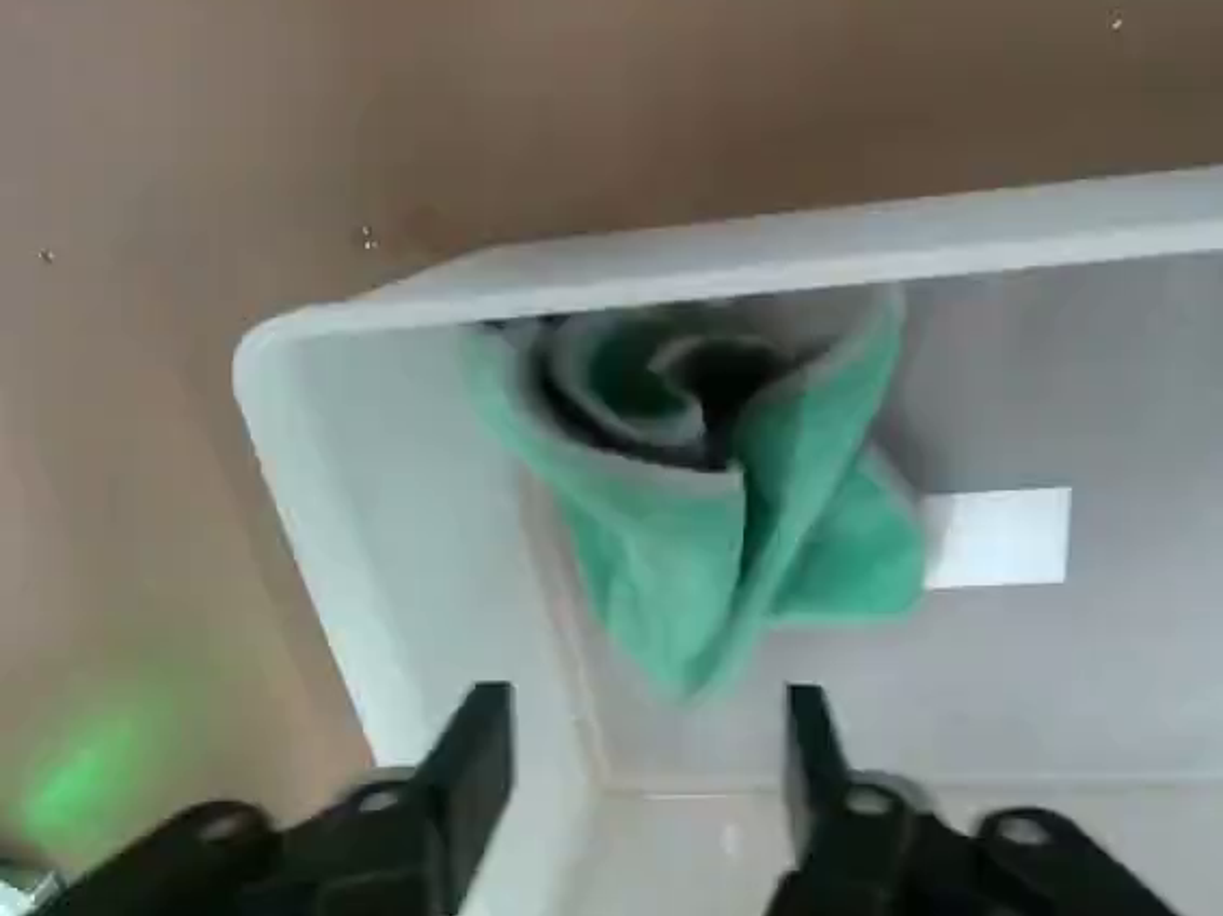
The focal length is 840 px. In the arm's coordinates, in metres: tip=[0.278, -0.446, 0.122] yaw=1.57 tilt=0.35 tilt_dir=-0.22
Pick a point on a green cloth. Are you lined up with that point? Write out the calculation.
Green cloth: at (746, 506)
Spot straight below the gripper: (687, 528)
Offset right in the image ≈ 0.014 m
Offset up in the image ≈ -0.003 m
Image right, in the arm's axes = (cos(yaw), sin(yaw)) = (cos(1.57), sin(1.57)) = (0.001, 1.000)
Image up, in the arm's axes = (-sin(yaw), cos(yaw)) = (-1.000, 0.001)
Move = offset right · image right + offset up · image up = 0.014 · (0.001, 1.000) + (-0.003) · (-1.000, 0.001) = (0.003, 0.014) m
Goal = tip + move = (0.278, -0.446) + (0.003, 0.014) = (0.281, -0.432) m
Distance to move = √(0.003² + 0.014²) = 0.014 m
Lined up (within 0.02 m)? 0.014 < 0.02, so yes
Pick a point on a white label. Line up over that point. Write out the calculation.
White label: at (999, 539)
Spot straight below the gripper: (687, 528)
Offset right in the image ≈ 0.096 m
Offset up in the image ≈ -0.034 m
Image right, in the arm's axes = (cos(yaw), sin(yaw)) = (cos(1.57), sin(1.57)) = (0.001, 1.000)
Image up, in the arm's axes = (-sin(yaw), cos(yaw)) = (-1.000, 0.001)
Move = offset right · image right + offset up · image up = 0.096 · (0.001, 1.000) + (-0.034) · (-1.000, 0.001) = (0.034, 0.096) m
Goal = tip + move = (0.278, -0.446) + (0.034, 0.096) = (0.312, -0.350) m
Distance to move = √(0.034² + 0.096²) = 0.102 m
Lined up already (within 0.02 m)? 0.102 ≥ 0.02, so no
